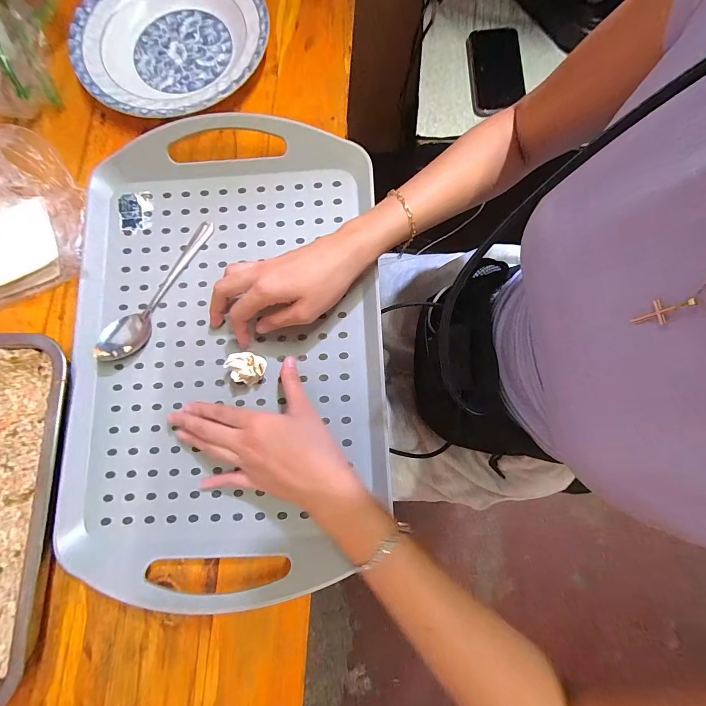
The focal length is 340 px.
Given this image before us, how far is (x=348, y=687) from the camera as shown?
950 mm

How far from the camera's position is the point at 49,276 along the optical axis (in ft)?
1.177

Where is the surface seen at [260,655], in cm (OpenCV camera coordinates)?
(-8.2, 26.8, 30.1)

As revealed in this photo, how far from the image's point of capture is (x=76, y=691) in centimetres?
29.8

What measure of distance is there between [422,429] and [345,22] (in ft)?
1.736

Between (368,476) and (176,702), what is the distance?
0.256 meters

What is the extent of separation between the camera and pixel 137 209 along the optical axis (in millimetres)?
373

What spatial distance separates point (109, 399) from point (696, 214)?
45.5 centimetres

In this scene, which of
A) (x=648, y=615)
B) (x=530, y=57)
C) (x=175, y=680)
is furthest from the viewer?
(x=648, y=615)

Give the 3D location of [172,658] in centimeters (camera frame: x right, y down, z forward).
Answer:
(-16.1, 27.2, 30.2)

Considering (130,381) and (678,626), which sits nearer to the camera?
(130,381)

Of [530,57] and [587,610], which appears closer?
[530,57]

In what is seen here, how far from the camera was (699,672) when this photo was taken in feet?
2.640

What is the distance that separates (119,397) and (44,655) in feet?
0.764

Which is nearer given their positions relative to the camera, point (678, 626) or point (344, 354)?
point (344, 354)

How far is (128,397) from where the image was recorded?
0.340 m

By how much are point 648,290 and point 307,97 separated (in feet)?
1.333

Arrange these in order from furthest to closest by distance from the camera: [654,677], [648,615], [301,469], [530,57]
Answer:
[648,615]
[654,677]
[530,57]
[301,469]

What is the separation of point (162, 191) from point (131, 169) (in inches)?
1.44

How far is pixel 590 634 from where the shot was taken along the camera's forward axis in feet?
2.965

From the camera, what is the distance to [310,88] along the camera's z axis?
0.401m

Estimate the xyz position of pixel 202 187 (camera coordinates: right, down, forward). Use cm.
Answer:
(-16.7, -18.4, 37.7)

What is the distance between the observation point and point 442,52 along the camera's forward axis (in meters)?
0.563
